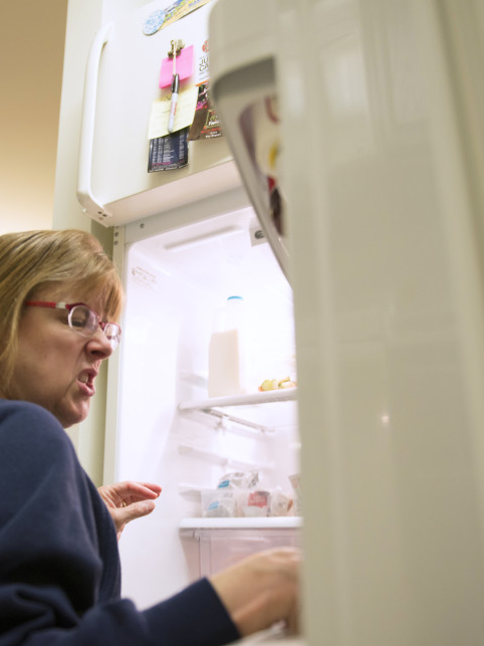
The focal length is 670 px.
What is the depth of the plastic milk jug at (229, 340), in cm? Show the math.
Opposite edges: (229, 296), (227, 396)
Physical size ≈ 24.5 cm
Size in the image = √((229 - 227)² + (396 - 296)²) = 100 px
Distance from the camera = focal length × physical size / size in the image = 670 × 24.5 / 100 = 164.2 cm
